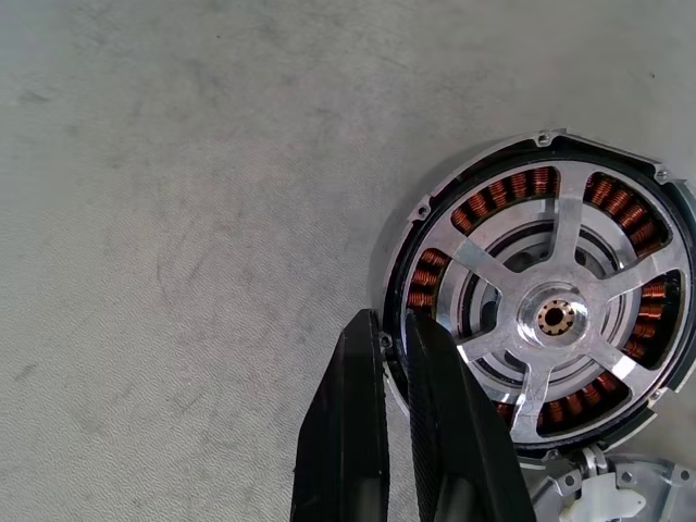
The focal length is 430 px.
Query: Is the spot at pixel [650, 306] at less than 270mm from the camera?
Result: yes
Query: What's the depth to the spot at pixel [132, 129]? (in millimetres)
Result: about 154mm
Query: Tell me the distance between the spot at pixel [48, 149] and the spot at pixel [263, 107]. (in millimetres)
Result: about 79mm
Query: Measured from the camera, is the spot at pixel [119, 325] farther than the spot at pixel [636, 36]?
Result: no
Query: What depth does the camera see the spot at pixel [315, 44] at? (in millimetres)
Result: about 163mm
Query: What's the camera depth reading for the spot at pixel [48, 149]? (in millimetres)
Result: about 152mm
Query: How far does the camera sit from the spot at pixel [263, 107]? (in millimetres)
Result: about 157mm
